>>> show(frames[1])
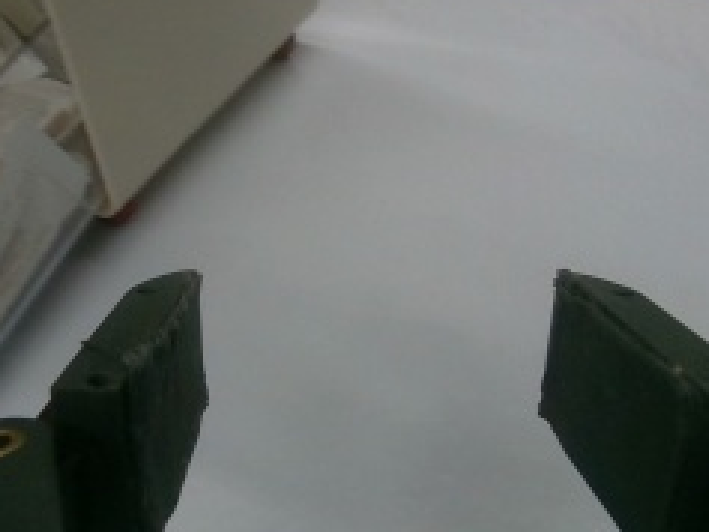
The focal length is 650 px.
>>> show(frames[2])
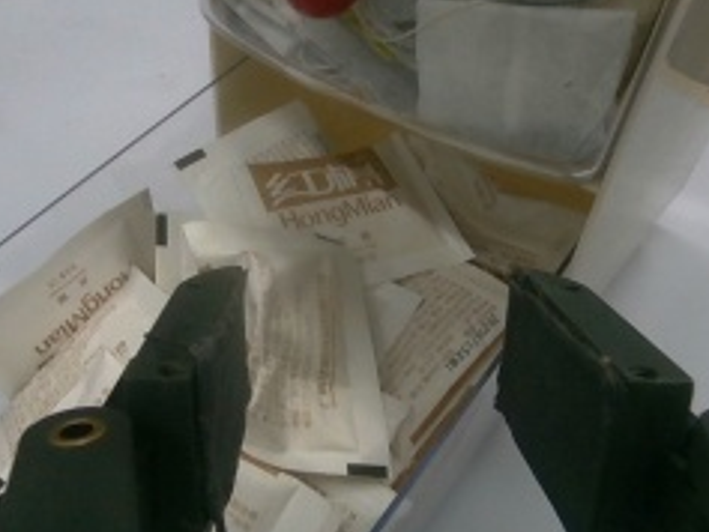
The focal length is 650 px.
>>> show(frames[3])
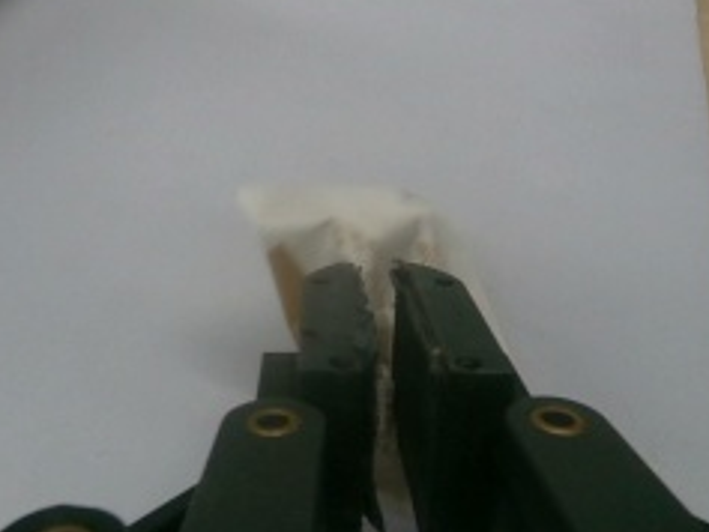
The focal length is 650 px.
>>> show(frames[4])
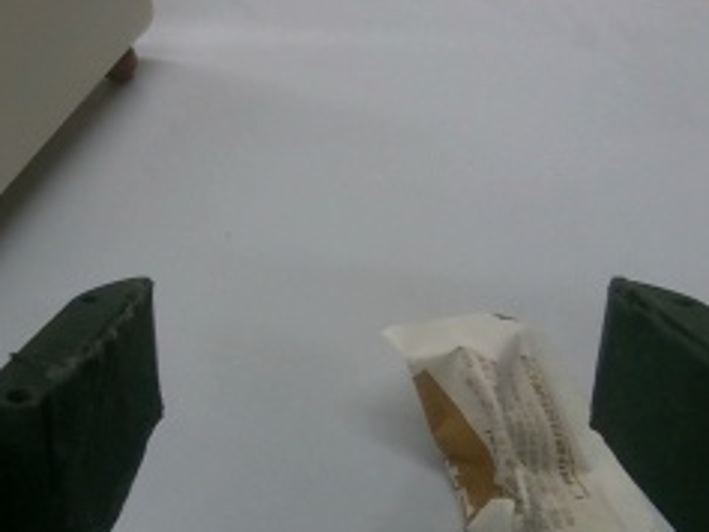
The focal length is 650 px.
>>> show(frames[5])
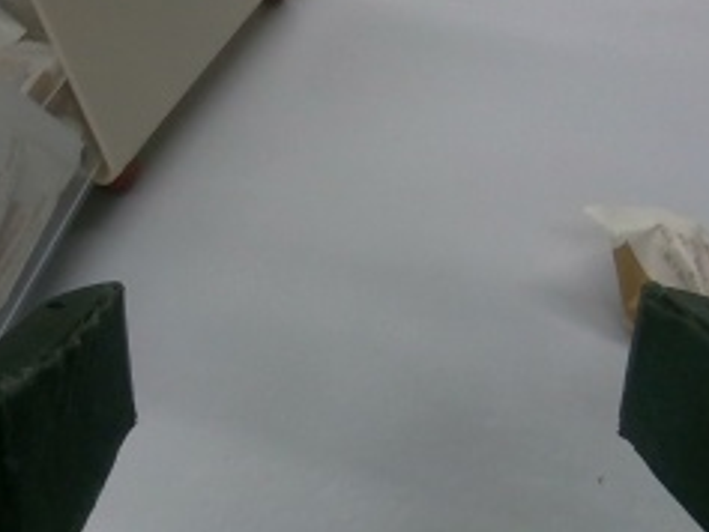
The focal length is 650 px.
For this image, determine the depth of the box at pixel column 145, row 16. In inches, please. Close to 7.3 inches.
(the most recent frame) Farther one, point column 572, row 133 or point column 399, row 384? Point column 572, row 133.
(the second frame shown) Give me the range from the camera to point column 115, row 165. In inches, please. 7.1 inches from the camera.
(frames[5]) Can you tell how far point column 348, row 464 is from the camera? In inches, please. I'd say 5.9 inches.
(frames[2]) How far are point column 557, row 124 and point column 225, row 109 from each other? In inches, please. My estimate is 4.5 inches.
